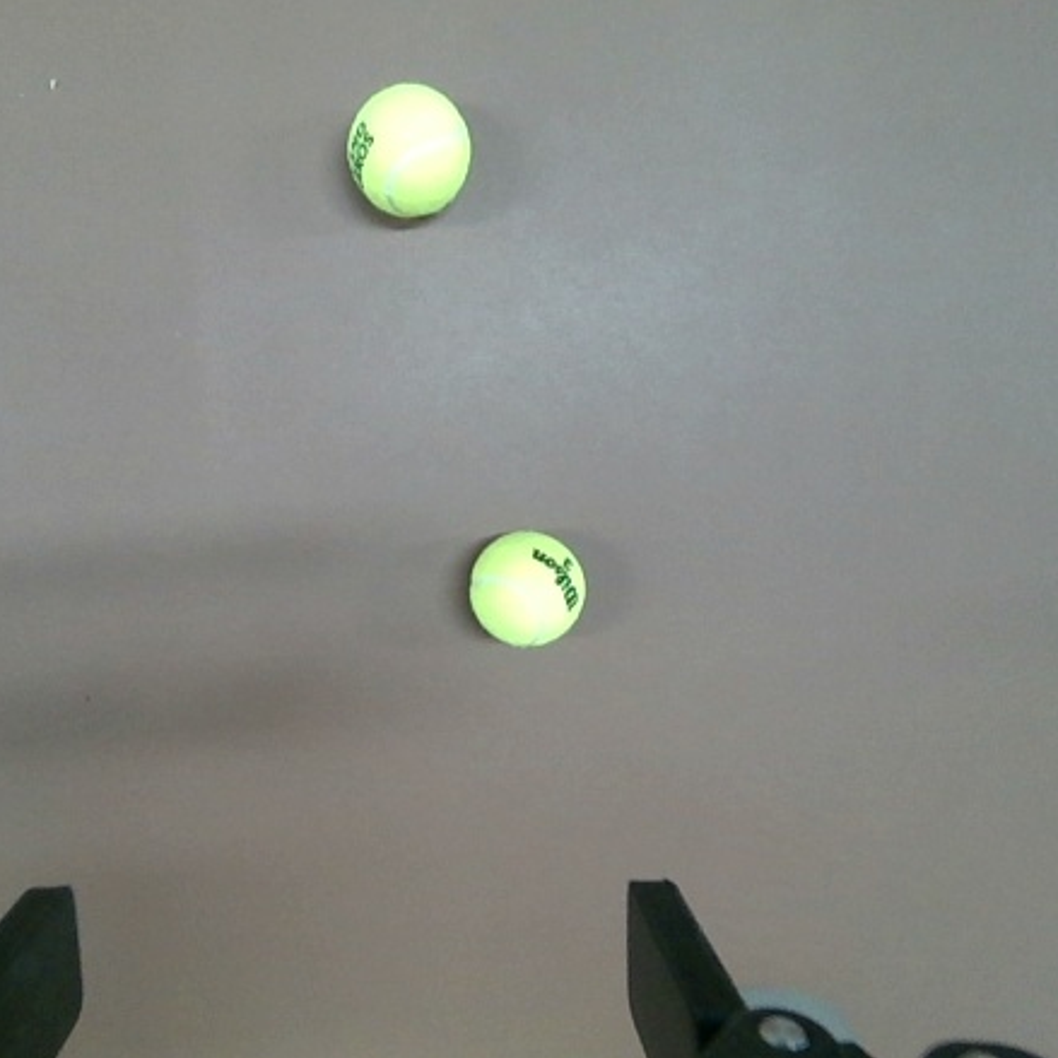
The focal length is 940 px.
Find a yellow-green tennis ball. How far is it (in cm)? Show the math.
Position in the image: (406, 145)
Edges: (348, 151), (471, 151)
Span in pixels = 471 - 348 = 123 px
True span ≈ 6.6 cm
Depth = focal length × true span / span in pixels = 940 × 6.6 / 123 = 50.4 cm
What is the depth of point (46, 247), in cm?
54.8
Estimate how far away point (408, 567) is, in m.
0.585
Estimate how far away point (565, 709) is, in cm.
60.2
